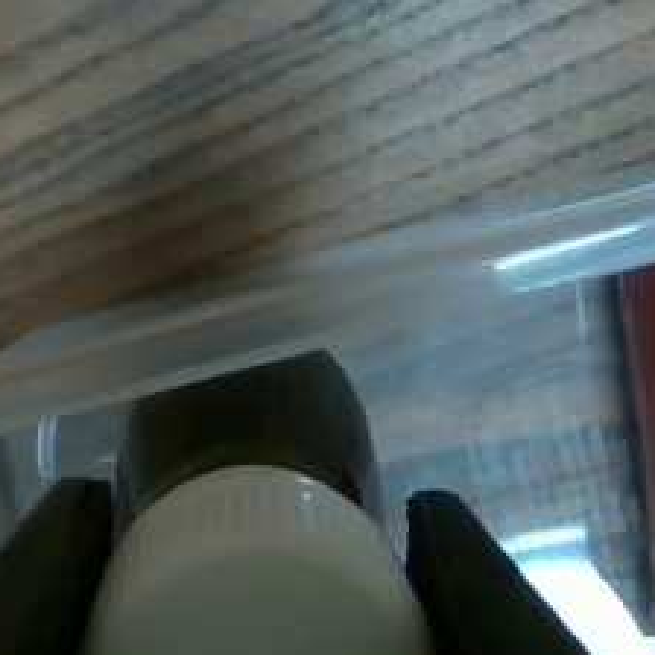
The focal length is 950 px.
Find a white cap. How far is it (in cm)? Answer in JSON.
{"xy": [258, 618], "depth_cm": 7.7}
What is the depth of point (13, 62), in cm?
18.6
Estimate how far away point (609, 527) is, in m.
0.19
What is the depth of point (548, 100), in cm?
18.1
